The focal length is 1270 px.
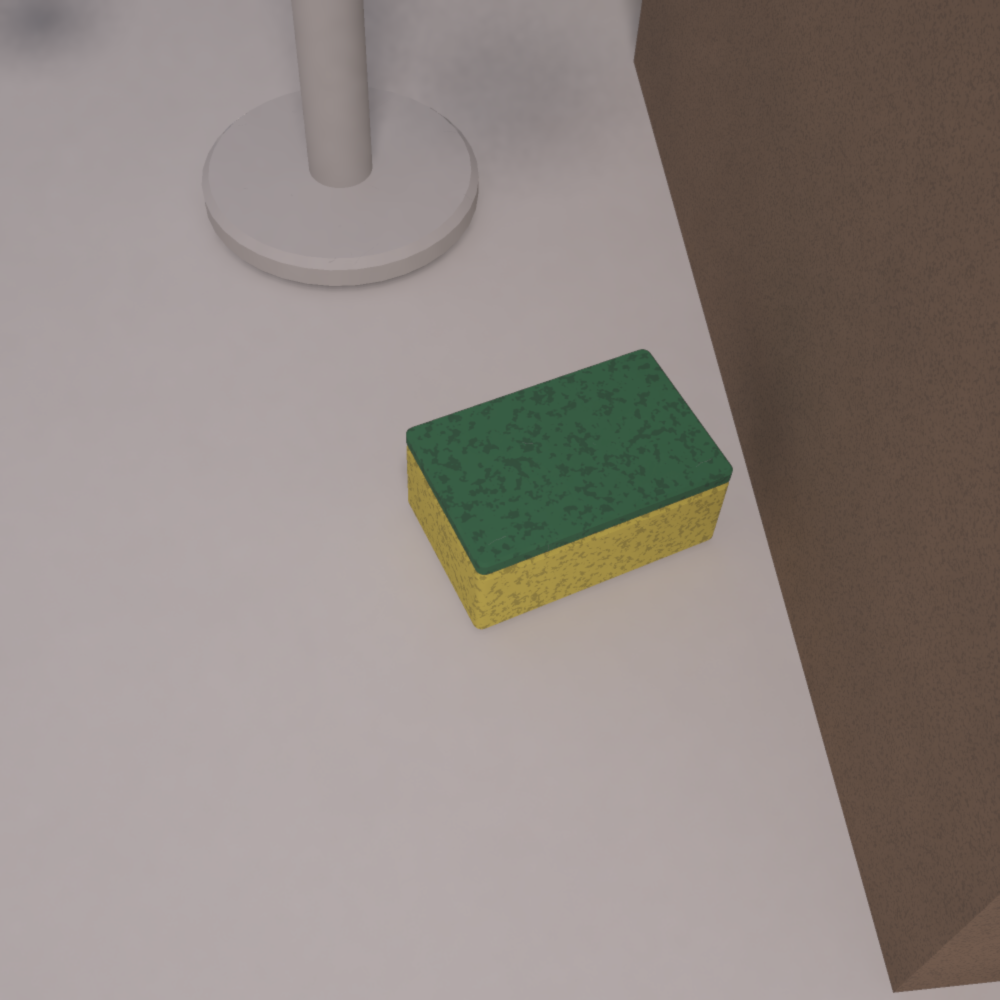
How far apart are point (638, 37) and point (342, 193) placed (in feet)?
0.526

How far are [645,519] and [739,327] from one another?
89 millimetres

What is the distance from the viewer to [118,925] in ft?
1.100

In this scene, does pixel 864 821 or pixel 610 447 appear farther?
pixel 610 447

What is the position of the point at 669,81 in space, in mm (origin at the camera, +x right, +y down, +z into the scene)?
(67, -166, 502)

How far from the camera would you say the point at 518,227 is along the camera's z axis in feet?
1.633

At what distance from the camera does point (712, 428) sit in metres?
0.442

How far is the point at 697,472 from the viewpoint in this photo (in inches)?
15.05

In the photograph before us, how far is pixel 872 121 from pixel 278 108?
0.281 meters

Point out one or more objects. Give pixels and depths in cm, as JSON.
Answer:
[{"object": "sponge", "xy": [564, 485], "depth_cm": 37.8}]

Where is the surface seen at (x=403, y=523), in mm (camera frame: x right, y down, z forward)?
(-31, 8, 414)

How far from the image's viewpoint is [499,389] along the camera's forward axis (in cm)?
44.9

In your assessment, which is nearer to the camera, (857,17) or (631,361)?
(857,17)

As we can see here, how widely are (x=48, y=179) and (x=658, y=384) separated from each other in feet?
0.875

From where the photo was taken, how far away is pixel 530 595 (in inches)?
15.19

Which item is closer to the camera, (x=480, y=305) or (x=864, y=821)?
(x=864, y=821)

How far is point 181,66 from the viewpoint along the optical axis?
0.549m

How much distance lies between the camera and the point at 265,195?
18.99 inches
